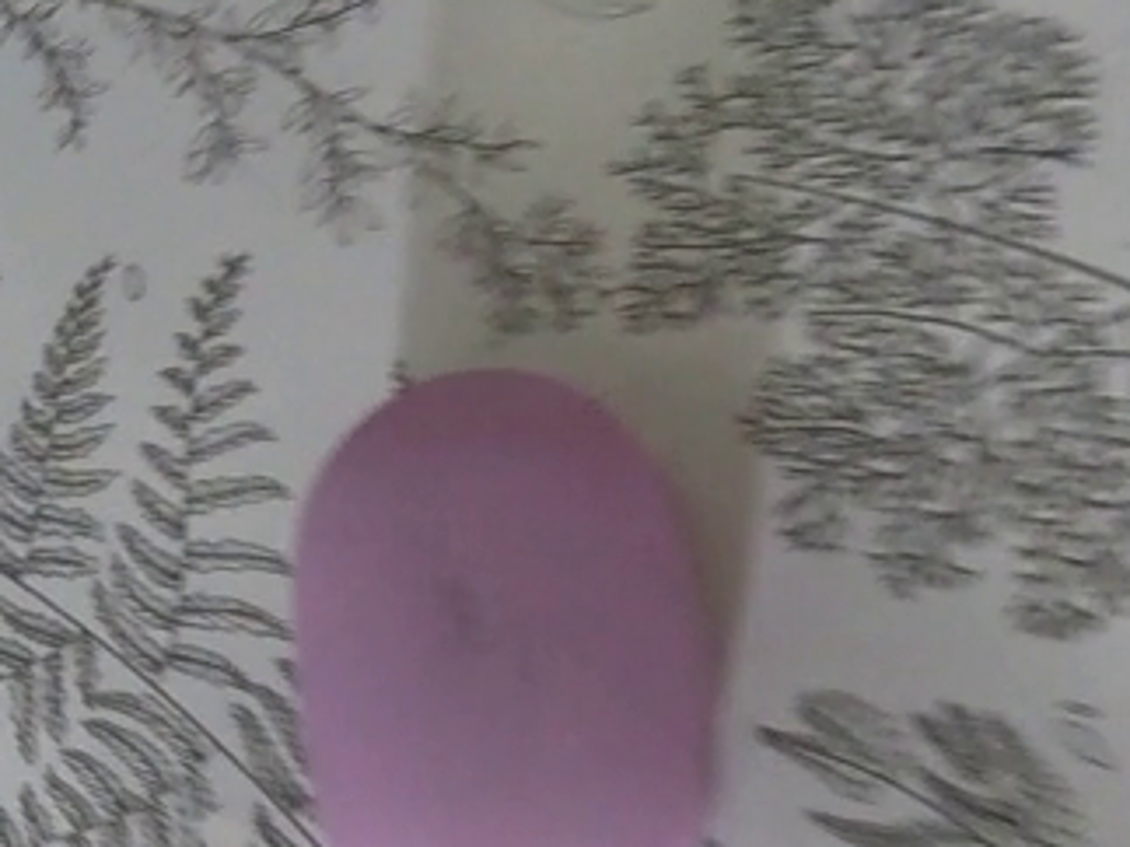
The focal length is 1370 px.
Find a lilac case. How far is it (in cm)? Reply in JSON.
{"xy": [505, 659], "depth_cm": 13.3}
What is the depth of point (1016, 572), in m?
0.147
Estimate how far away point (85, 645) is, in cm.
17.3
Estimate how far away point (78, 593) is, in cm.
17.5
